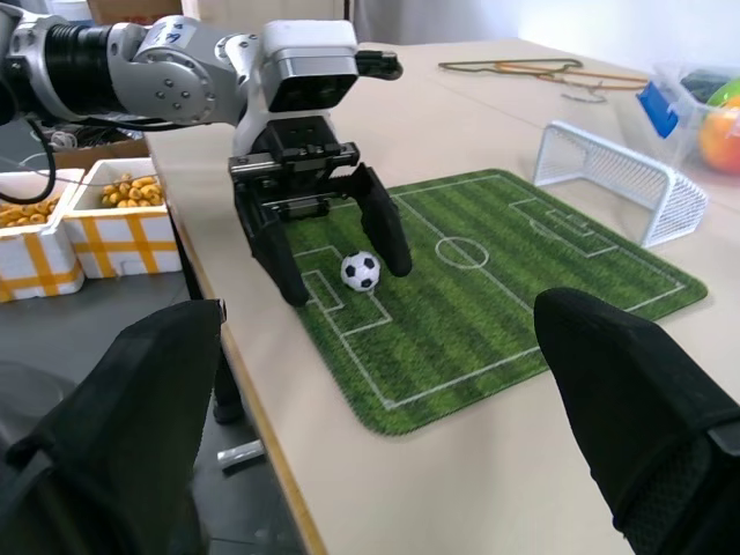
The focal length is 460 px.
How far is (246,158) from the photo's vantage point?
0.839ft

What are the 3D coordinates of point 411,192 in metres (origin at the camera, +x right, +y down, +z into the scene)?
(0.039, -0.067, 0.366)

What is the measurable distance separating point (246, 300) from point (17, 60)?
21.6 cm

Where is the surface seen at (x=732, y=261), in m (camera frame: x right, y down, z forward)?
(0.250, -0.009, 0.304)

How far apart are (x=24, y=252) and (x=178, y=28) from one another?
4.229 ft

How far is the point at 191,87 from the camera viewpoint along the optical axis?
289mm

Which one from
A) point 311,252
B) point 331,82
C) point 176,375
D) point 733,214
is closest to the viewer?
point 176,375

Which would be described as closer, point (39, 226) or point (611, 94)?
point (611, 94)

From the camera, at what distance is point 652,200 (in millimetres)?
357

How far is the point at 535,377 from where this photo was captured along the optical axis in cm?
21.5

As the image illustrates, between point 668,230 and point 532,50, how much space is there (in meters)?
0.716

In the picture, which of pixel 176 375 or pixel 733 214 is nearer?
pixel 176 375

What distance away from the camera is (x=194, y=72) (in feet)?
0.936

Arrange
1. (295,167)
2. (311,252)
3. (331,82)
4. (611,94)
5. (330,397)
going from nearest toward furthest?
1. (330,397)
2. (331,82)
3. (295,167)
4. (311,252)
5. (611,94)

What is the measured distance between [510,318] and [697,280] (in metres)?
0.135

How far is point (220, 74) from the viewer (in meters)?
0.292

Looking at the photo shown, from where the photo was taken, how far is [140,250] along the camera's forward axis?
1393 millimetres

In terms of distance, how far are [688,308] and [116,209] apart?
1.439 meters

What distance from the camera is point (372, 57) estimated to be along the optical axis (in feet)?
0.862

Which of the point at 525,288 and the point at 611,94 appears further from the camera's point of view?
the point at 611,94

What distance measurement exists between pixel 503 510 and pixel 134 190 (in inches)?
61.44

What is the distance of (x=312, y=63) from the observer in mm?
218

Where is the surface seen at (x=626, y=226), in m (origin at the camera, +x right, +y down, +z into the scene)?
(0.196, -0.037, 0.337)
